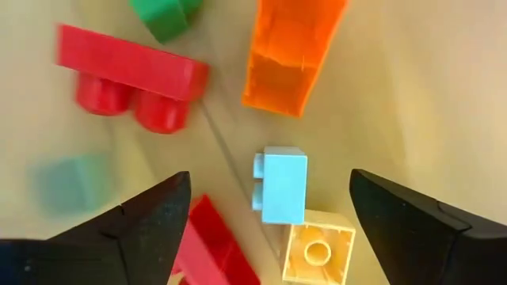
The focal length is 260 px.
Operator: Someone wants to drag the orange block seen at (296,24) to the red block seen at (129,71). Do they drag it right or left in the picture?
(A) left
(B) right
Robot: A
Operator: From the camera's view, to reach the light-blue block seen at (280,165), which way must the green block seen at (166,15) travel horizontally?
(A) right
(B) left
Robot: A
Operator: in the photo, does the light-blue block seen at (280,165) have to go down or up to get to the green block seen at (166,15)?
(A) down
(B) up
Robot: B
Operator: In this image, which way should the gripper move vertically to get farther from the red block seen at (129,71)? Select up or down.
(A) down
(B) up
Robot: A
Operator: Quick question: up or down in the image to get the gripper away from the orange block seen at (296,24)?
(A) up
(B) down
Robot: B
